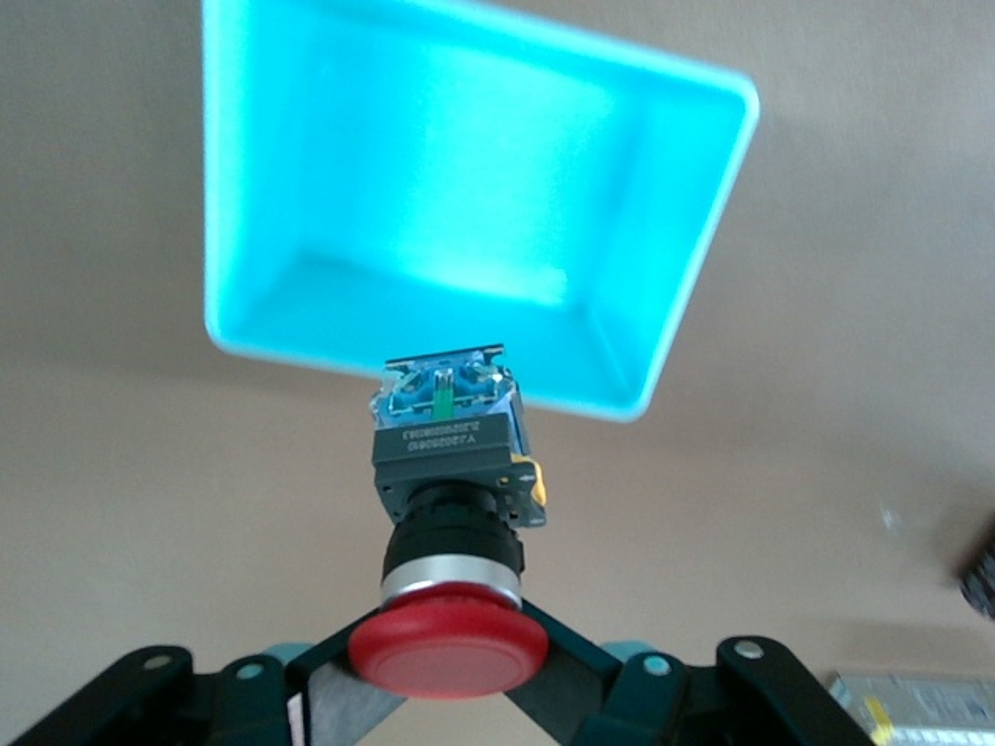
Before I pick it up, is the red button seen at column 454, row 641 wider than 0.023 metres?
yes
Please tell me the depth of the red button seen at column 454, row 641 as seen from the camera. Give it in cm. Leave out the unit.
10.4
